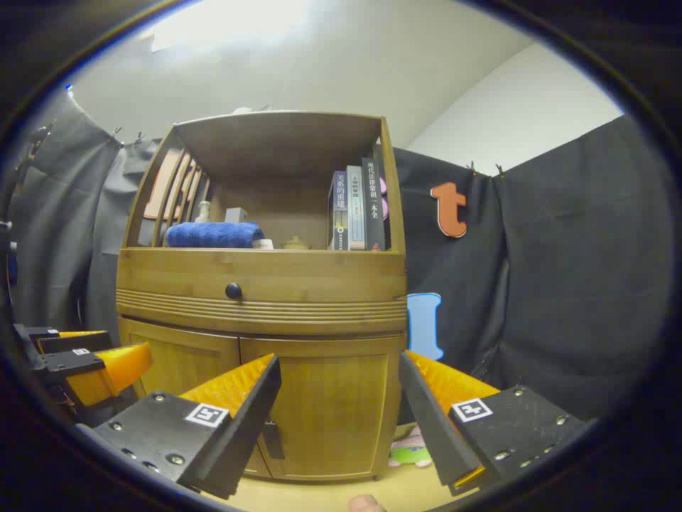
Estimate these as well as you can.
pixel (359, 290) range from camera (millimeters)	320
depth reading for pixel (334, 128) (millimeters)	533
distance from camera to pixel (413, 279) (millimeters)	758
depth at pixel (313, 311) (millimeters)	304
straight-line distance pixel (413, 279) to pixel (359, 290) (millimeters)	493
3D dist pixel (334, 128) to pixel (441, 420) (millimeters)	668
camera range to pixel (441, 420) (millimeters)	64
pixel (506, 316) camera distance (millimeters)	757
